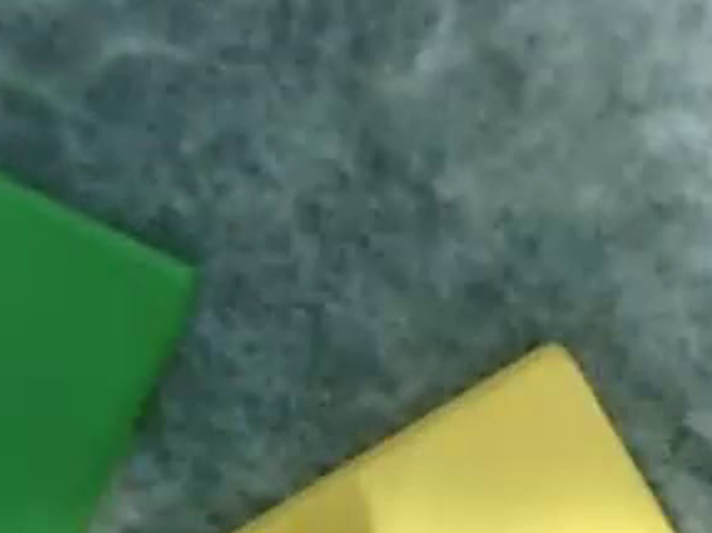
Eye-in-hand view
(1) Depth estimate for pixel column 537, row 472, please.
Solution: Around 11.8 centimetres
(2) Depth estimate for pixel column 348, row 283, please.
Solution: Around 12.7 centimetres
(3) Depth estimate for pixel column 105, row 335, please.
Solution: Around 11.8 centimetres
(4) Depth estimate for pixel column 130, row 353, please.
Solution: Around 11.8 centimetres
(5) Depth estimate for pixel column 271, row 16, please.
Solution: Around 12.6 centimetres
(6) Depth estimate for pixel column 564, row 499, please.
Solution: Around 11.8 centimetres
